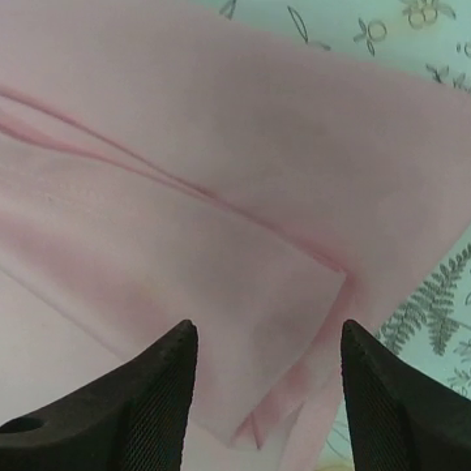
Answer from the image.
How far forward along the gripper's pointing direction does the pink cloth seen at (365, 163) sit relative to the gripper's fingertips? (in millimeters) Reply in plain English. Along where the gripper points, the separation between its tips and the pink cloth seen at (365, 163) is 61 millimetres.
So is the pink cloth seen at (365, 163) left of the fingers, or right of them? Reply in plain English. To reach the pink cloth seen at (365, 163), the hand has to go right.
